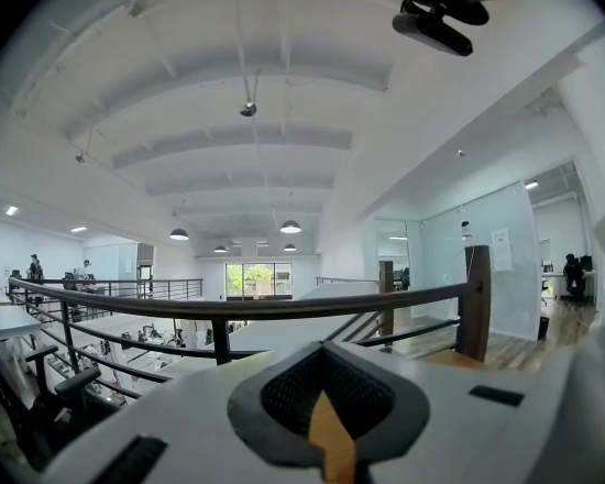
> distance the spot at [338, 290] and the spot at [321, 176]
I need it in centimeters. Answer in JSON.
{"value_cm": 374.8}
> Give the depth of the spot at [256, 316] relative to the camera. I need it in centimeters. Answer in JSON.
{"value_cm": 63.3}
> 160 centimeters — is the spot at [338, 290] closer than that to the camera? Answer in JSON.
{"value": false}
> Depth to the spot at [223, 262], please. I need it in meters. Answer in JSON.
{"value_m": 6.083}
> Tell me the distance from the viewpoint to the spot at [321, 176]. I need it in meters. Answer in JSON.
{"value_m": 4.886}
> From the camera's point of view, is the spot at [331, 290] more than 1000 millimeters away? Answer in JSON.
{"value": true}
